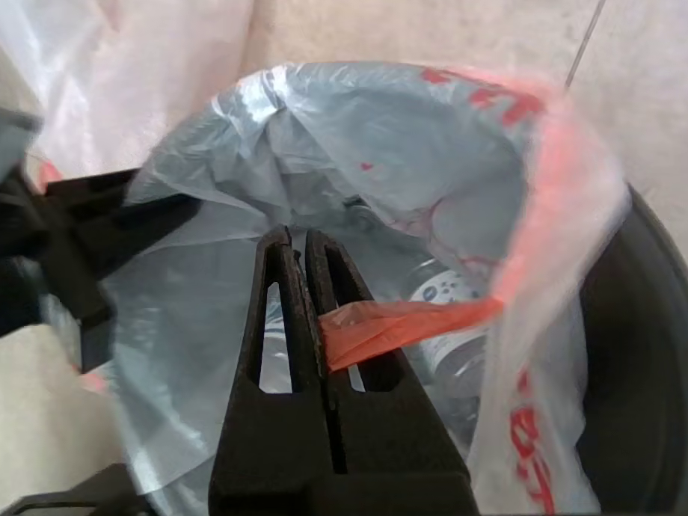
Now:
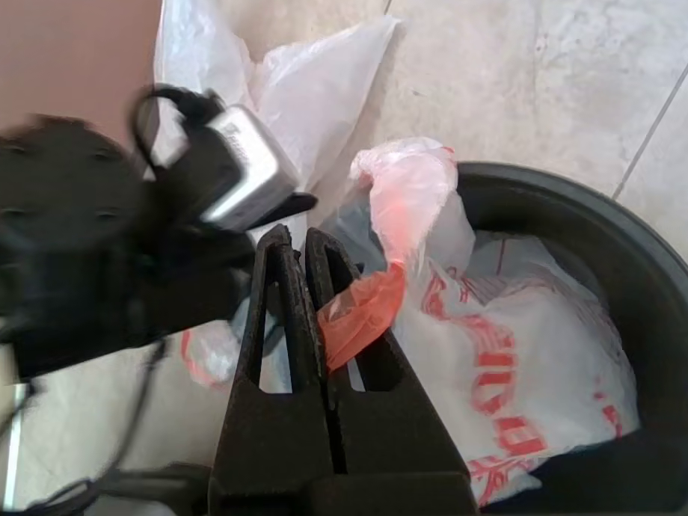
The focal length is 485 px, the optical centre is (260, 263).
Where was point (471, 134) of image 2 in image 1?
[382, 36]
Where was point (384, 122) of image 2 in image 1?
[278, 36]
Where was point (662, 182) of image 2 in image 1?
[620, 64]
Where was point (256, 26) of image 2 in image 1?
out of view
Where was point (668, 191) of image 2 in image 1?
[629, 75]
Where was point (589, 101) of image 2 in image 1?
out of view
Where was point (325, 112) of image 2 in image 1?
[194, 32]
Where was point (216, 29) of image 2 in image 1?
out of view
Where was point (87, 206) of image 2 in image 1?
out of view
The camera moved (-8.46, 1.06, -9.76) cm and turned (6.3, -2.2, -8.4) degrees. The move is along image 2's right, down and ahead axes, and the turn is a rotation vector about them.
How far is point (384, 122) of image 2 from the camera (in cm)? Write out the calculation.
In image 1: (278, 36)
Lens distortion: small
With the camera's turn undone = (278, 36) rotated by (-6.3, 2.2, 8.4) degrees = (323, 103)
Disparity in x = 323 − 384 = -61 px
Pixels from centre = 323 − 260 = 63 px
Depth = (focal length × move right − pixels from centre × move ahead) / disparity = (485 × (-8.46) − 63 × (-9.76)) / (-61) = (-4103.1 − (-614.88)) / (-61) = -3488.22 / (-61) = 57.2 cm
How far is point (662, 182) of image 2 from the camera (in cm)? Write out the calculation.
In image 1: (620, 64)
Lens distortion: too large to triangulate
Depth ≈ 43.6 cm
